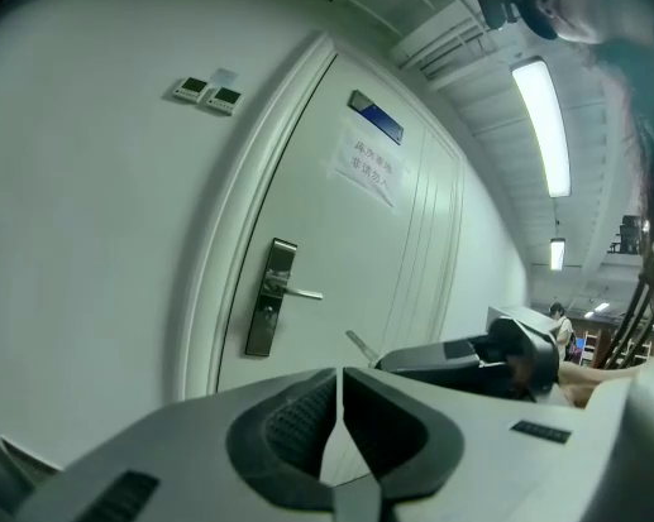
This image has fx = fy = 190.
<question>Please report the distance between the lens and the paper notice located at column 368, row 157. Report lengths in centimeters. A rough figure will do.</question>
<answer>67</answer>
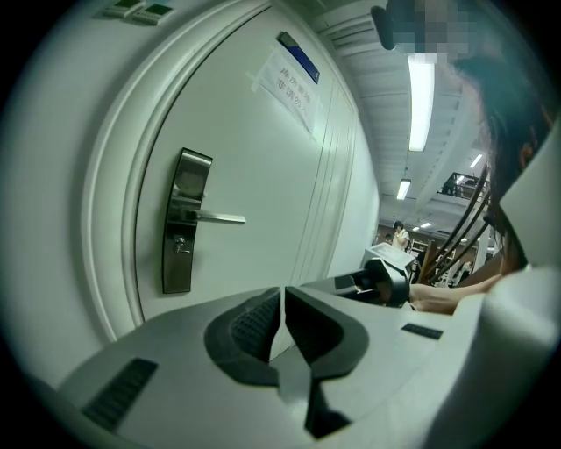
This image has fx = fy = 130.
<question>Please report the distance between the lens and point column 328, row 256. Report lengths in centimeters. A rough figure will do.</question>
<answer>87</answer>
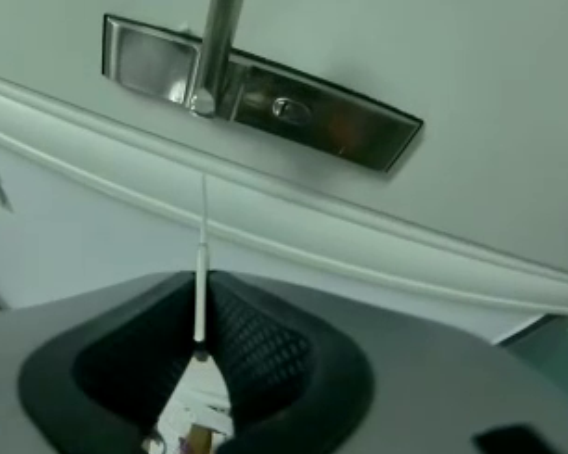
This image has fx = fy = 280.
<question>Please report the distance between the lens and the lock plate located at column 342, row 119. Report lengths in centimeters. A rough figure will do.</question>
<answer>26</answer>
